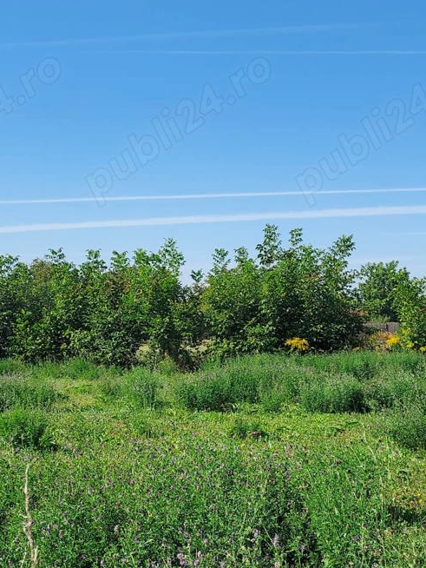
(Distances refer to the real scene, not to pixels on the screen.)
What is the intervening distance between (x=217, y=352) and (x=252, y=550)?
43.9 feet

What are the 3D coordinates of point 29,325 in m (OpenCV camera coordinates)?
(-5.01, 1.20, 19.14)

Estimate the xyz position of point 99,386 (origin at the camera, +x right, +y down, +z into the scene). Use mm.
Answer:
(-2335, 2130, 14112)

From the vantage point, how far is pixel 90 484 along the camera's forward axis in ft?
18.6

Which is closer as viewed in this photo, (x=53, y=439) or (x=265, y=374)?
(x=53, y=439)

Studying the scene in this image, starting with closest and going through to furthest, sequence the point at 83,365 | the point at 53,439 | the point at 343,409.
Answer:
the point at 53,439 < the point at 343,409 < the point at 83,365

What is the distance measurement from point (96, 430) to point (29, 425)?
3.04 ft

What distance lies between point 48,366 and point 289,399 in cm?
788

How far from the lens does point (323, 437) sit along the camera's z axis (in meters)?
9.02

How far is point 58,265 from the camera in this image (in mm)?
20118

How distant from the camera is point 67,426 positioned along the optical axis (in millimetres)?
9677

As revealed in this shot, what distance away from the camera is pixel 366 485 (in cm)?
556

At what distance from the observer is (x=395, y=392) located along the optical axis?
36.8ft

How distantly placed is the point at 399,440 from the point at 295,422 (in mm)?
2053

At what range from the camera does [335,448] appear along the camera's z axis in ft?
24.4

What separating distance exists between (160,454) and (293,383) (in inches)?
226

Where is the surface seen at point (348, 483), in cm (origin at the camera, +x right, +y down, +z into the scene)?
(111, 163, 537)

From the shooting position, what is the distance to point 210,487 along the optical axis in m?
5.42

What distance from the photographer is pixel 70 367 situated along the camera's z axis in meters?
17.1

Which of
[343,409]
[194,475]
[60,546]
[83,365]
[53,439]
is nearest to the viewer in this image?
[60,546]

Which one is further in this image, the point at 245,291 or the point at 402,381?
the point at 245,291

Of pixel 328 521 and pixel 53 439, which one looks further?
pixel 53 439

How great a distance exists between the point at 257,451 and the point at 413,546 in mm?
2941
